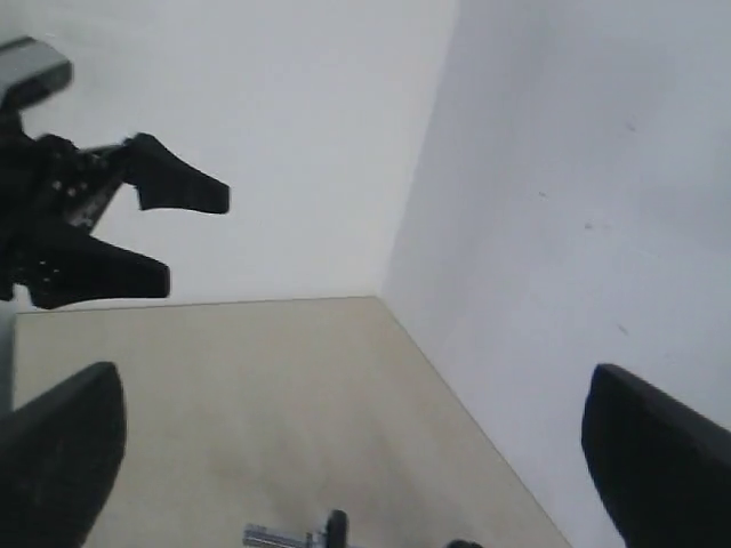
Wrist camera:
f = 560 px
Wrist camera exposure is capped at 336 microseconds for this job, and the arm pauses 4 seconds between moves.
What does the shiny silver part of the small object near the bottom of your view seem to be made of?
Metal
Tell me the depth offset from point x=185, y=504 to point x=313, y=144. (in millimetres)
299
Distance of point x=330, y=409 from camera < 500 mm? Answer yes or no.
no
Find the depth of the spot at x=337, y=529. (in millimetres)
651
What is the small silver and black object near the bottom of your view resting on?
It is resting on the flat beige surface.
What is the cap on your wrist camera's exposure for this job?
The wrist camera's exposure is capped at 336 microseconds.
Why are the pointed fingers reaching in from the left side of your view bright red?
They aren't red; the pointed fingers on the left are black.
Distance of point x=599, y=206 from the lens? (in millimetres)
775
